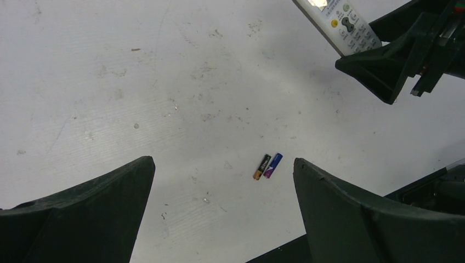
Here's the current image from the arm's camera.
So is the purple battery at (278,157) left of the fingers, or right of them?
The answer is right.

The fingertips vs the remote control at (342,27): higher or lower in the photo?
The fingertips are lower in the photo.

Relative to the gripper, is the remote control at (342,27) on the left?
No.

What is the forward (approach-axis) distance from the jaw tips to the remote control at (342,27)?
Roughly 18.7 centimeters.

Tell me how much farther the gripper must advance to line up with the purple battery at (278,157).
Around 12.9 centimeters forward.

